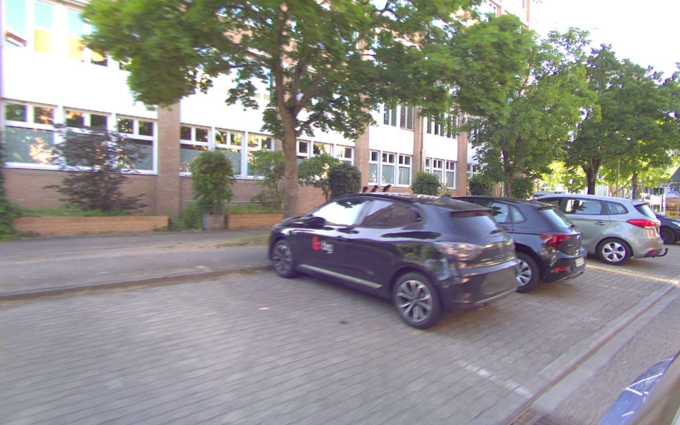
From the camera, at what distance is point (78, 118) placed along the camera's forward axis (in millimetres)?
15096

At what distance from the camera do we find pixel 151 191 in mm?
15074

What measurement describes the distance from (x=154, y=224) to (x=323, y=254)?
7.46 meters

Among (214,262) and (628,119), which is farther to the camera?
(628,119)

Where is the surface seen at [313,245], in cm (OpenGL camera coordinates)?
(-39, -47, -550)

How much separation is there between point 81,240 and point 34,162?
6.80 m

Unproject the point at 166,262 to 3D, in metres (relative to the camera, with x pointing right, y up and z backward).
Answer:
(-2.85, -0.80, -6.15)

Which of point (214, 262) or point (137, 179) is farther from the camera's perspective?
point (137, 179)

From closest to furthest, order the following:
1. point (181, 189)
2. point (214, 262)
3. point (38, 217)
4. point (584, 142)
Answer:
1. point (214, 262)
2. point (38, 217)
3. point (181, 189)
4. point (584, 142)

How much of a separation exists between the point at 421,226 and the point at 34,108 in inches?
582

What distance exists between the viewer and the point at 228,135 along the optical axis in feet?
56.9

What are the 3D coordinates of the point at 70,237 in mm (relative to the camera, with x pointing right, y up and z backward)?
(-6495, -576, -9018)

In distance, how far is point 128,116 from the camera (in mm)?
14664

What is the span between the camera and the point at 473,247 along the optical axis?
4.05 meters

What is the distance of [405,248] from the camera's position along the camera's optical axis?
439 cm

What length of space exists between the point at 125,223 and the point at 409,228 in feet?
29.6

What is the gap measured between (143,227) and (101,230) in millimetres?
1017

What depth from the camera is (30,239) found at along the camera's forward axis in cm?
859

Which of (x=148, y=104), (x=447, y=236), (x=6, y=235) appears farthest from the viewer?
(x=6, y=235)

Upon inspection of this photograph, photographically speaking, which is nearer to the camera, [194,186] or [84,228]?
[84,228]

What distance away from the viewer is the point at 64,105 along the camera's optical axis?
43.2ft

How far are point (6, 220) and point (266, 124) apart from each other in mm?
6836

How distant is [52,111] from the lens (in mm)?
13448
